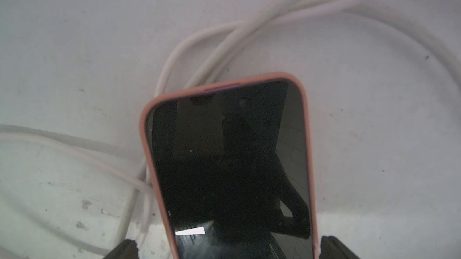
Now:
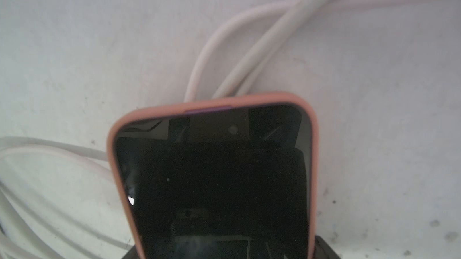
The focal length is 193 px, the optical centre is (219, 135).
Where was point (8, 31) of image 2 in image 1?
out of view
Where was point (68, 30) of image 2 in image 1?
out of view
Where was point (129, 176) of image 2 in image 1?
moved
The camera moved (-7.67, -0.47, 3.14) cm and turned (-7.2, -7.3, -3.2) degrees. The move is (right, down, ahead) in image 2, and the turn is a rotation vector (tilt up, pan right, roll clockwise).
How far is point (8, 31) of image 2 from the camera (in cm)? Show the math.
Match in image 1: out of view, so can't triangulate
Depth by eye ≈ 7.4 cm
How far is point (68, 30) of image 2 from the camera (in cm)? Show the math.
Match in image 1: out of view, so can't triangulate
Depth by eye ≈ 7.1 cm
